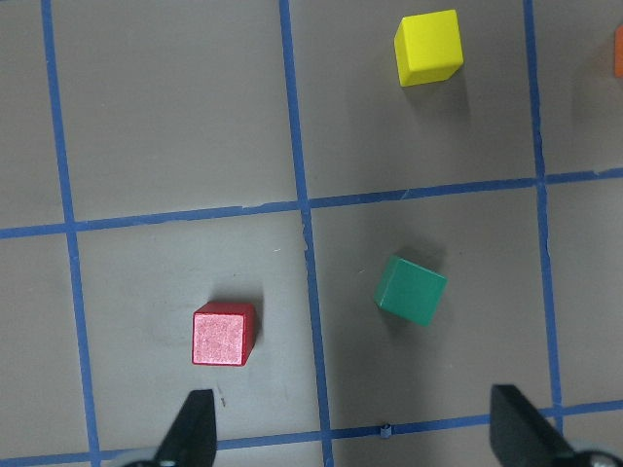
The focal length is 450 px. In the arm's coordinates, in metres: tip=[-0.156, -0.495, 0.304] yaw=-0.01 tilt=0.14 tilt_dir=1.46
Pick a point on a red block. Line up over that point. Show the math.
Red block: at (224, 326)
Where the gripper would land: (325, 298)
Error right in the picture ≈ -0.093 m
Error up in the picture ≈ -0.018 m
Picture right, in the arm's axes = (cos(yaw), sin(yaw)) = (cos(-0.01), sin(-0.01)) = (1.000, -0.010)
Picture up, in the arm's axes = (-sin(yaw), cos(yaw)) = (0.010, 1.000)
Move = error right * picture right + error up * picture up = -0.093 * (1.000, -0.010) + (-0.018) * (0.010, 1.000) = (-0.093, -0.017) m
New position = tip + move = (-0.156, -0.495) + (-0.093, -0.017) = (-0.249, -0.512) m
Length of the move = sqrt((-0.093)^2 + (-0.017)^2) = 0.095 m
Already lined up (within 0.02 m)? 0.095 >= 0.02, so no
